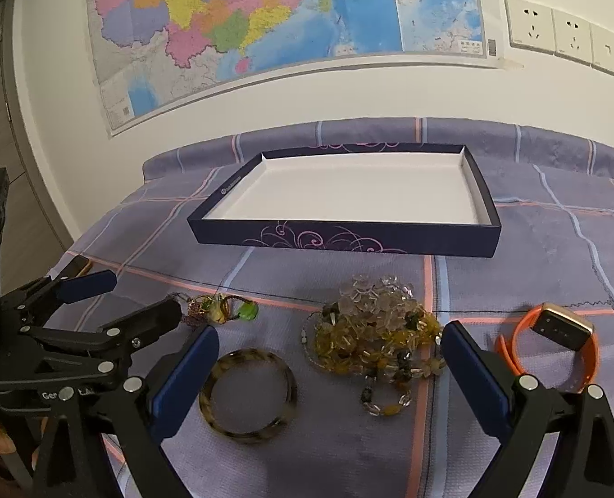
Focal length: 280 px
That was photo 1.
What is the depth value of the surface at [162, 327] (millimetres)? roughly 135 millimeters
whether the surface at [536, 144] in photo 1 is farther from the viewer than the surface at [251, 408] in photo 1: yes
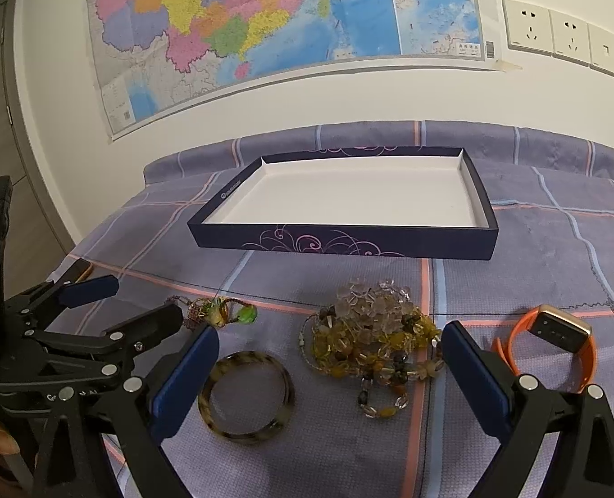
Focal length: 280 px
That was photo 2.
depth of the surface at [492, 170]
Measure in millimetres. roughly 294 millimeters
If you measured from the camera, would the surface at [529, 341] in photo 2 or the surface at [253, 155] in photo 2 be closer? the surface at [529, 341] in photo 2
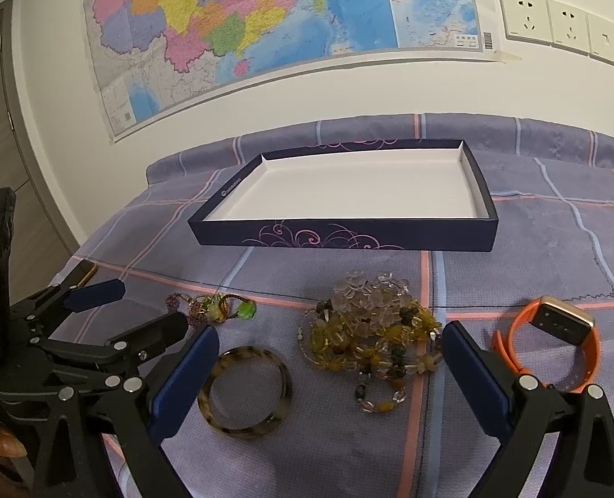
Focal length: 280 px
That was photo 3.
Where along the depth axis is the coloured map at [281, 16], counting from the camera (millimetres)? roughly 338 millimeters
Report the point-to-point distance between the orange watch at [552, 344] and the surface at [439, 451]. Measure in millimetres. roughly 95 millimeters
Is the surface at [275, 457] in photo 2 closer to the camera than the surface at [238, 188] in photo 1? yes
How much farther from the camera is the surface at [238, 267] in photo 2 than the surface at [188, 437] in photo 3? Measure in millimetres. 127 millimeters
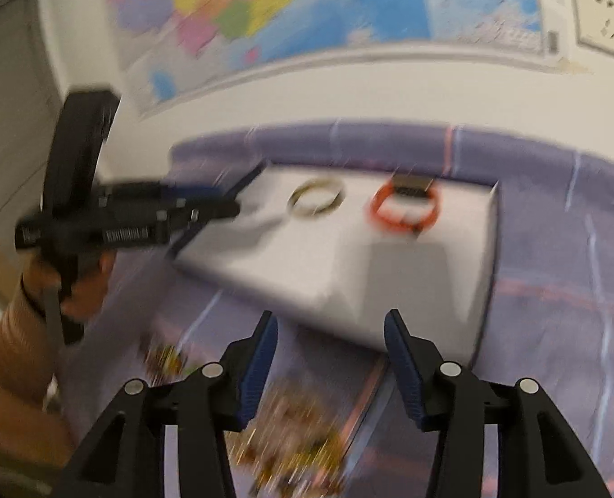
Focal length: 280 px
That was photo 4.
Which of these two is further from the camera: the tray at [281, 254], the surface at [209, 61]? the surface at [209, 61]
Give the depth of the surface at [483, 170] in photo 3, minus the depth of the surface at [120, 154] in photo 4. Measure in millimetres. -654 millimeters
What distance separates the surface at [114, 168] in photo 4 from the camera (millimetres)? roughly 1095 millimeters
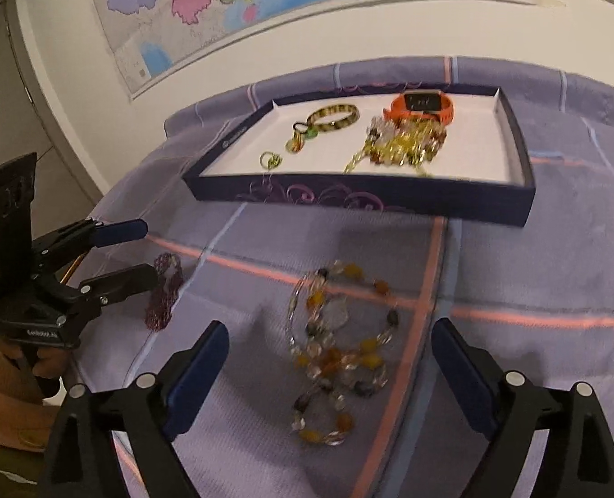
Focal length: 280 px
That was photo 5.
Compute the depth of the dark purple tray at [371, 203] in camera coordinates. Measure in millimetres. roughly 176 millimeters
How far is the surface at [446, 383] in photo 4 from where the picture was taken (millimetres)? roughly 67 millimeters
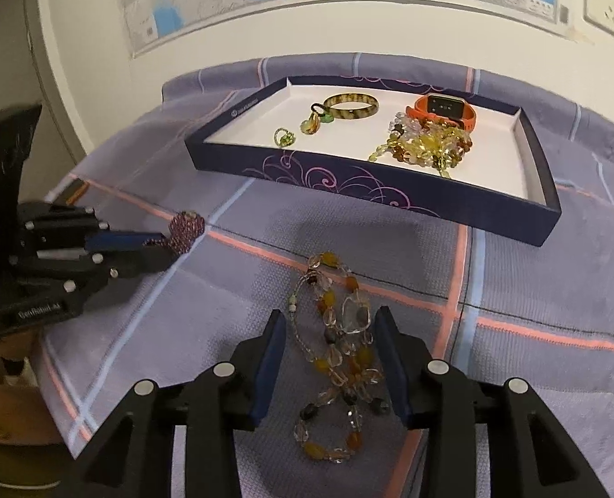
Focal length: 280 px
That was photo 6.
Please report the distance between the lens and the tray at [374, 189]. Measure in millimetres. roughly 169 millimeters
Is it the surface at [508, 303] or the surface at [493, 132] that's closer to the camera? the surface at [508, 303]
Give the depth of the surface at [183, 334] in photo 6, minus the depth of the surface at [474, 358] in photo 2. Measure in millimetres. 60 millimeters
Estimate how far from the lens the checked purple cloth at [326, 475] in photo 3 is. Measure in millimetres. roughly 101 millimeters
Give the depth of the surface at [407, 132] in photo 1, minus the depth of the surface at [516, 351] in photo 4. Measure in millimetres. 252 millimeters
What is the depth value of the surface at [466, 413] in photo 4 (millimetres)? roughly 53 millimeters
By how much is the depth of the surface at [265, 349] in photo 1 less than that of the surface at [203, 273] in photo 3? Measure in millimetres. 86 millimeters
